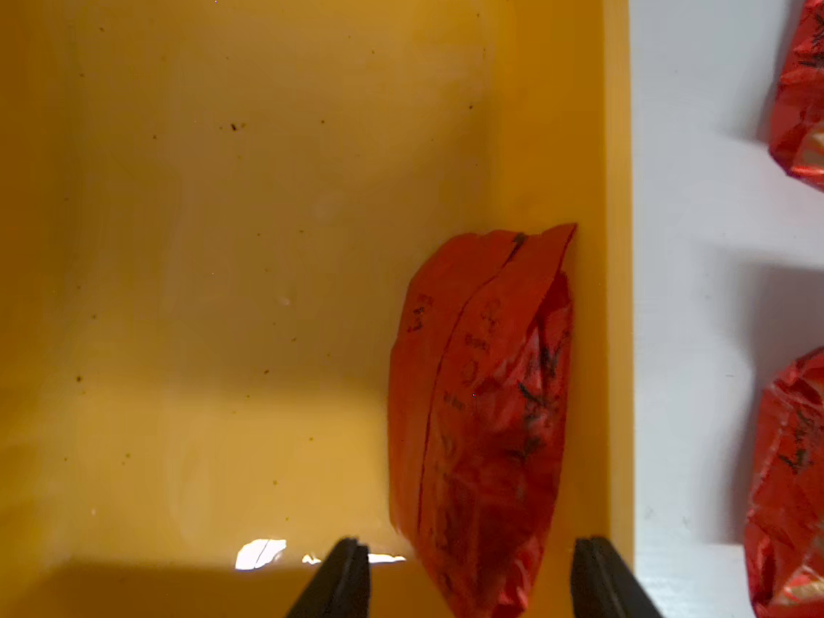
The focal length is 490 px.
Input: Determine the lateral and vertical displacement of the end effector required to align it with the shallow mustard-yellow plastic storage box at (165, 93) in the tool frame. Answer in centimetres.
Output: Left 9.4 cm; up 6.9 cm
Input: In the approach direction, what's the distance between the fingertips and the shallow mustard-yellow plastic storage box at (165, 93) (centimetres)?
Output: About 9.4 cm
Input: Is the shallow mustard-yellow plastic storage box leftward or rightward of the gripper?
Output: Left
